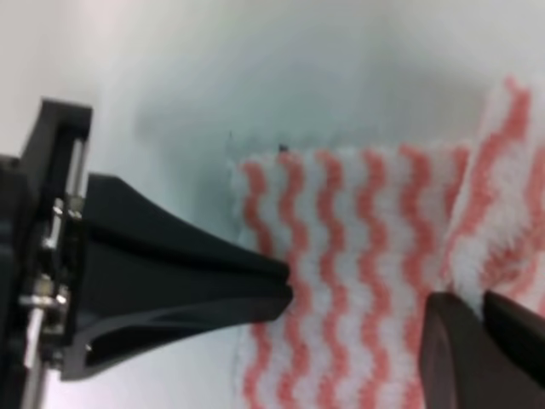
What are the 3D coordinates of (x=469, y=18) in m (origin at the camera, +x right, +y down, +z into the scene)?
(0.065, -0.064, 0.165)

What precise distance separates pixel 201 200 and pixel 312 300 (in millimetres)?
61

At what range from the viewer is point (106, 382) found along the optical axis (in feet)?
0.673

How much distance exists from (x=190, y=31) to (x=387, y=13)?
70mm

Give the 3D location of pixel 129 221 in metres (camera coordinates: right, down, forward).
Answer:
(-0.036, 0.000, 0.137)

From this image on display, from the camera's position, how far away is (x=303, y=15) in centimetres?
18.0

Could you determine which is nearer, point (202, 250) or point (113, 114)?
point (202, 250)

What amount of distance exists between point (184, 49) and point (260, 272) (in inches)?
3.54

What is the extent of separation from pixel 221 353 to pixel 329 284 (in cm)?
5.5

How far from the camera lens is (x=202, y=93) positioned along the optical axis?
190mm

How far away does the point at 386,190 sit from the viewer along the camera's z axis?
0.155m

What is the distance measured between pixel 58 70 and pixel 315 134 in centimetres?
10.7

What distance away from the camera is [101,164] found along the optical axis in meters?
0.204

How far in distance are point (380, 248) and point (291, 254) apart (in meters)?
0.027

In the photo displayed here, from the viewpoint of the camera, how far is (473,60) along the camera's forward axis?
16.5cm

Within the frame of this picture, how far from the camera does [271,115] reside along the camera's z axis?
0.183 meters

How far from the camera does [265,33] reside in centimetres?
18.4

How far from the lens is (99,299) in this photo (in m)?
0.124

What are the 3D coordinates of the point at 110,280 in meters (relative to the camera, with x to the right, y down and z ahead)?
(-0.038, 0.015, 0.127)
